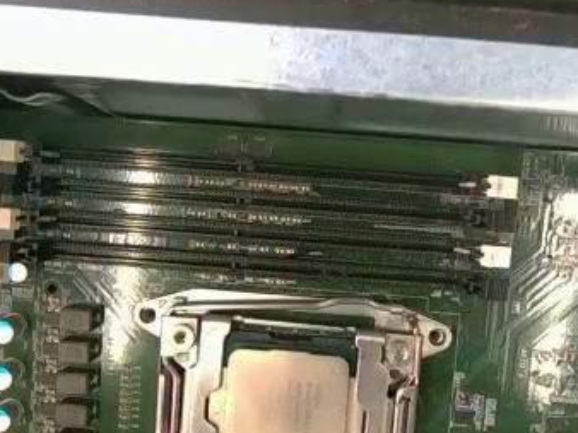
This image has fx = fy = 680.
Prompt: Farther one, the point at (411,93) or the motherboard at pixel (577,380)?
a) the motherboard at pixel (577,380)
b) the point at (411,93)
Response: a)

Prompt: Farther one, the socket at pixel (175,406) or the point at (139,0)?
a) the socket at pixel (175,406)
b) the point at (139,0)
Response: a)

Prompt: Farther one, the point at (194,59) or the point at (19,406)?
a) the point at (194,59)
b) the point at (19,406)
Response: b)

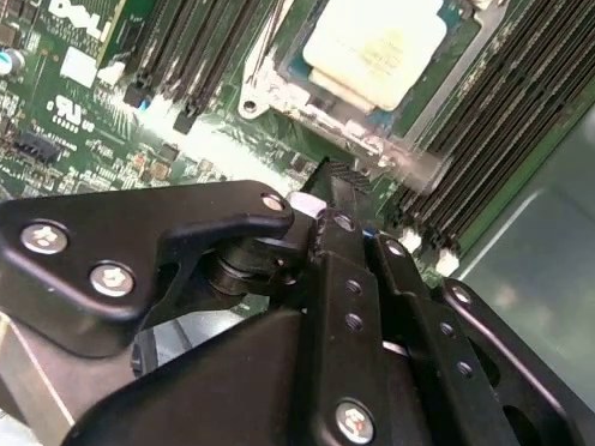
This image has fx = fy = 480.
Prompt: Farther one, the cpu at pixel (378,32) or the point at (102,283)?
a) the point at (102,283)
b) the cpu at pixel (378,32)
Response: b)

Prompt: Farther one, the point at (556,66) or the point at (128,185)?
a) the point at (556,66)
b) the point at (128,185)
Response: b)

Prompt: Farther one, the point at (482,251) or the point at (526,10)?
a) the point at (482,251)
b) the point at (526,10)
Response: a)

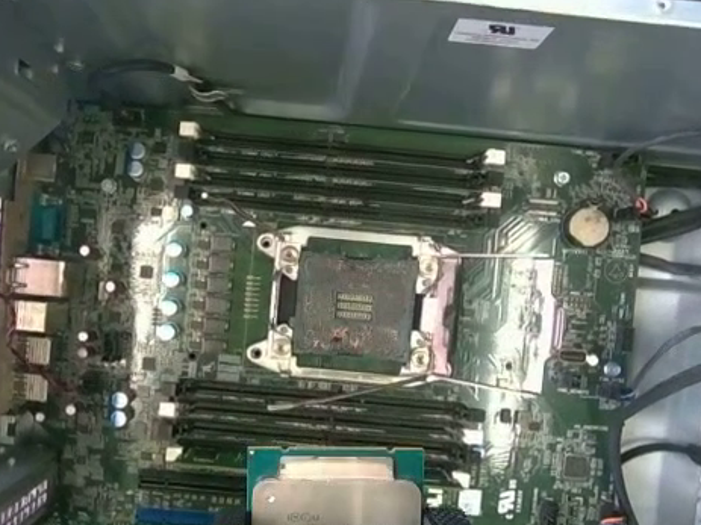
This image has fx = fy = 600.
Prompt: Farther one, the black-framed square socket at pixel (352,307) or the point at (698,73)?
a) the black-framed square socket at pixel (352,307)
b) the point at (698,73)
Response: a)

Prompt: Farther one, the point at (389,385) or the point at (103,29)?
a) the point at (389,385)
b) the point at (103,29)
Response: a)

